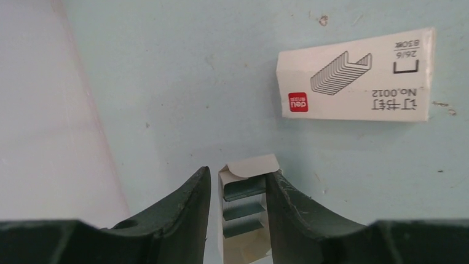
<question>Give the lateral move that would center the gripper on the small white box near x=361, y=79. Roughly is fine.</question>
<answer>Approximately 4 centimeters right.</answer>
